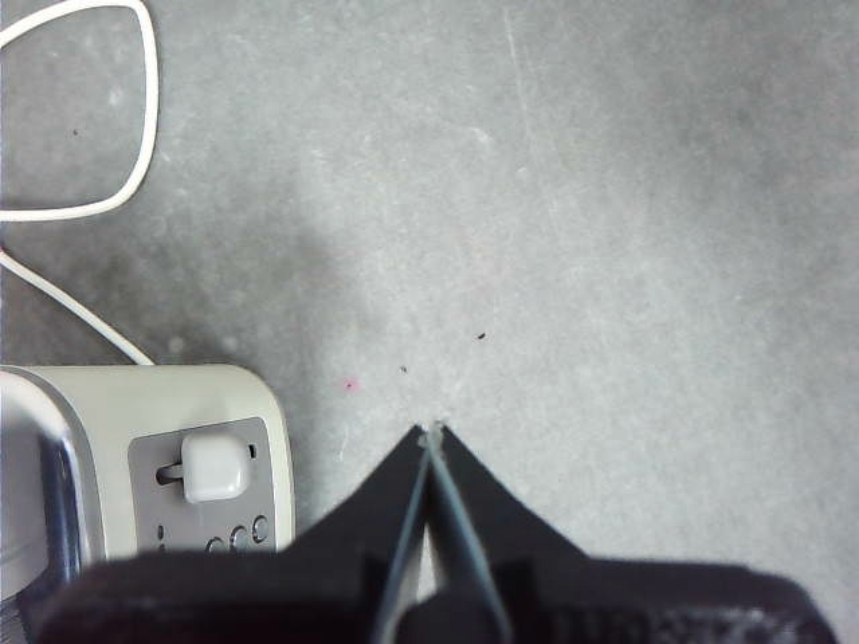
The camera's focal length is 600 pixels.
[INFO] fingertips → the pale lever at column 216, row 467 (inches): 6.2
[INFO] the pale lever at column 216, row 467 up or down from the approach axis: down
